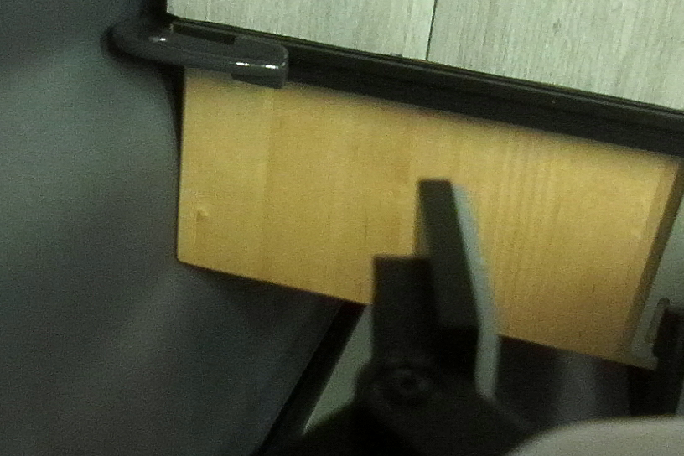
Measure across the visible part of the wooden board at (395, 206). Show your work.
True size ≈ 29.0 cm
Opposite edges: (182, 161), (655, 261)
Apparent size = sqrt((655 - 182)^2 + (261 - 161)^2) = 483 px
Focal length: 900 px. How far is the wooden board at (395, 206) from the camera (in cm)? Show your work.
Distance = focal length * true size / apparent size = 900 * 29.0 / 483 = 54.0 cm
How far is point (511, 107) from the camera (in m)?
0.489
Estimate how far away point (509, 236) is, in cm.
52.8
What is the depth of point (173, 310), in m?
0.596
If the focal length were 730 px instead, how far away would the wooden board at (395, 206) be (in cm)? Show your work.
Distance = focal length * true size / apparent size = 730 * 29.0 / 483 = 43.8 cm
